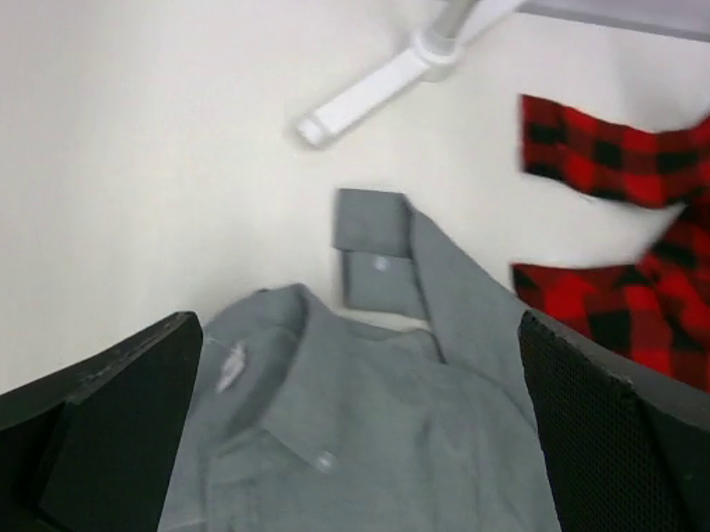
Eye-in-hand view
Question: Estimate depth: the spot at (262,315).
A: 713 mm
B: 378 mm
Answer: B

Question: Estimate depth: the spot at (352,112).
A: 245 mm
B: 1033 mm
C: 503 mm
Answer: C

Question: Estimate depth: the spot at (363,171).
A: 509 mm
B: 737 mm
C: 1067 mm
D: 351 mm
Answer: A

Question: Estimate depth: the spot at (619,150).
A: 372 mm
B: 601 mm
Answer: B

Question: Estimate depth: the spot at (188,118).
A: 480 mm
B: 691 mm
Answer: A

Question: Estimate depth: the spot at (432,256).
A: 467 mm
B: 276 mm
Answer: A

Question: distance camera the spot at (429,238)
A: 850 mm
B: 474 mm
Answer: B

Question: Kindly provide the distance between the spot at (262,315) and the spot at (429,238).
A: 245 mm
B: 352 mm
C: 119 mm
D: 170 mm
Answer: D

